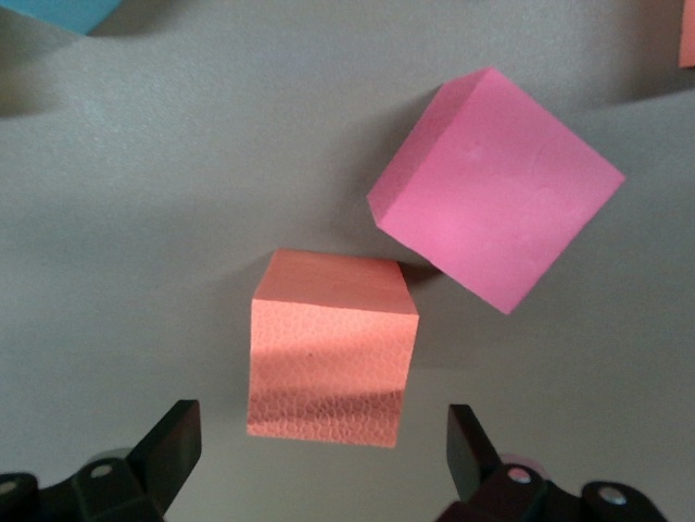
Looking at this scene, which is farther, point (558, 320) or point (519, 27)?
point (558, 320)

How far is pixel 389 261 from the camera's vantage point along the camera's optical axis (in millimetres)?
206

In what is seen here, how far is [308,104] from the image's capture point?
184 millimetres

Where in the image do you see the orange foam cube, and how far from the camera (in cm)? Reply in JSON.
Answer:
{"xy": [331, 348], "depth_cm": 15.1}

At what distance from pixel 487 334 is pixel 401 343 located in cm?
8.7

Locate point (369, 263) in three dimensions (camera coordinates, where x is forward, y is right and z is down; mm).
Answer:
(198, 9, -1)

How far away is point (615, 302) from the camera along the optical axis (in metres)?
0.214

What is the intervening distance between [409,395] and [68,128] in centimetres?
21.1

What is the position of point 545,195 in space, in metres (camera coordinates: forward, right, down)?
(0.137, 0.064, -0.023)

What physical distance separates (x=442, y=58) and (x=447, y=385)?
163 millimetres

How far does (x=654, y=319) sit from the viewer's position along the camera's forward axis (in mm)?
217

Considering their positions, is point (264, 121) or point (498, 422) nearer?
point (264, 121)

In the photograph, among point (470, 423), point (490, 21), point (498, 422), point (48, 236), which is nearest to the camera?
point (470, 423)

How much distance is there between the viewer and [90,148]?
0.620ft

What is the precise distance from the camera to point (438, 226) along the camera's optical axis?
0.460 feet

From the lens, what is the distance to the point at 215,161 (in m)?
0.191

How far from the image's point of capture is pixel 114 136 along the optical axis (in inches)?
7.37

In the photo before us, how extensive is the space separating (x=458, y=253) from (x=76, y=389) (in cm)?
21.9
